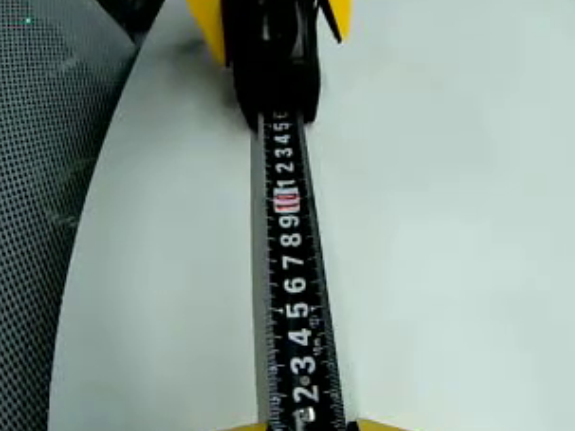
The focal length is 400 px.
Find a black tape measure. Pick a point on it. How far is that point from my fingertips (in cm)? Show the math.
Where the fingertips would meet: pixel (323, 406), depth ≈ 12.5 cm
Black tape measure: pixel (300, 352), depth ≈ 12.9 cm
Ahead = object depth − fingertip depth = 12.9 − 12.5 = 0.4 cm
Right of the fingertips ≈ -0.8 cm
Down from the fingertips ≈ -1.9 cm
Distance = √(ahead² + right² + down²) = √(0.4² + (-0.8)² + (-1.9)²) = 2.1 cm
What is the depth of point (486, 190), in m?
0.181
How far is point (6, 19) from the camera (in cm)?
17.3
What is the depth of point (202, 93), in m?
0.229
